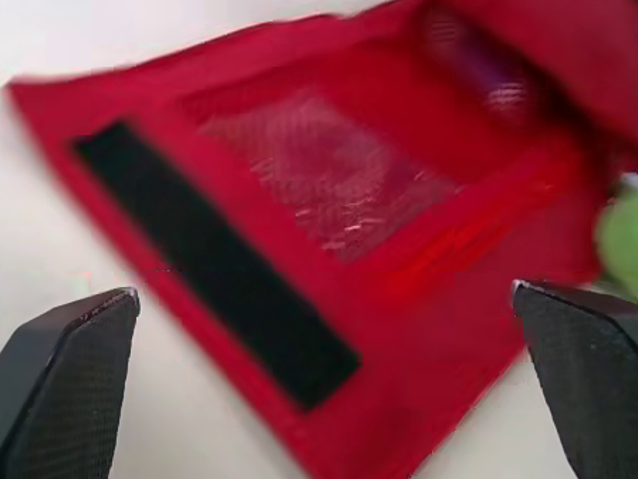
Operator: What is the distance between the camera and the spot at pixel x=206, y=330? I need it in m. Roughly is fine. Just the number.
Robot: 0.15
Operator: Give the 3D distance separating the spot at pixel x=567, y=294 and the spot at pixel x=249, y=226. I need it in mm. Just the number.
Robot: 106
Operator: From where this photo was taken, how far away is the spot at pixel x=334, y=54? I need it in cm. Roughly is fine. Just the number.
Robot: 25
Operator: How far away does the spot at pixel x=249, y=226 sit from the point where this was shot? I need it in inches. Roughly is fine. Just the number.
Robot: 7
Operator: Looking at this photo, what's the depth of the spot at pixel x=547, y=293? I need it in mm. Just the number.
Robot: 92
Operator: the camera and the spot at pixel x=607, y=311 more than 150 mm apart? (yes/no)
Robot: No
